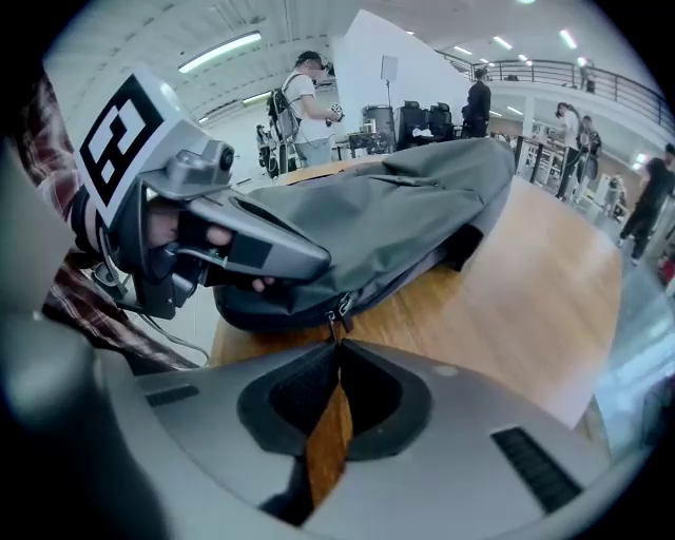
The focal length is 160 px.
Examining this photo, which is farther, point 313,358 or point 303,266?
point 303,266

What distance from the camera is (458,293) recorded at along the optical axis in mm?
141

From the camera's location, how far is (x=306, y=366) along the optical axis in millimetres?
70

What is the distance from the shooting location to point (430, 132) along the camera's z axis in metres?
2.211

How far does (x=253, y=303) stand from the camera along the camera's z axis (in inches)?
5.17

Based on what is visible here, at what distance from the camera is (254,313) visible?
0.129 m

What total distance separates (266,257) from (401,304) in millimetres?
125

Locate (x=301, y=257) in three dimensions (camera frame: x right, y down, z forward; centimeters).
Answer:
(-2.6, -0.5, 10.5)

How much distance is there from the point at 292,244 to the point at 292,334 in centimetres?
9.4

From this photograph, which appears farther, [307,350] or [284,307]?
[284,307]

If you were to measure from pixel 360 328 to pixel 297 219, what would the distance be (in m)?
0.140

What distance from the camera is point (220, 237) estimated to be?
75 millimetres

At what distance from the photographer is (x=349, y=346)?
95mm

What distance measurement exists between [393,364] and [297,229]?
121 millimetres

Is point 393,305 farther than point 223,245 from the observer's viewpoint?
Yes

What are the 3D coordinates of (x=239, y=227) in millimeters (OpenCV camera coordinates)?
(-53, -20, 75)

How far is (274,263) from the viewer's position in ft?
0.317
